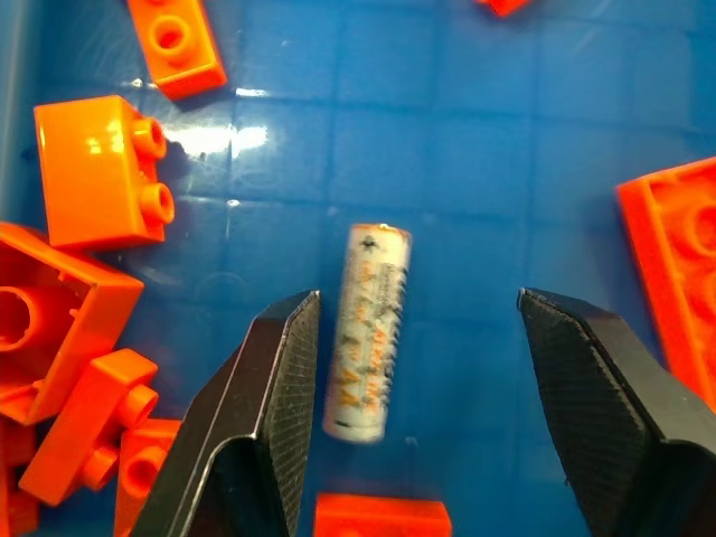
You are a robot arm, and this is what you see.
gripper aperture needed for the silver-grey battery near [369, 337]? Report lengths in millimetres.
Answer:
About 14mm.
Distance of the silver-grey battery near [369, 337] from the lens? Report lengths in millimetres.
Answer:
That's 102mm.
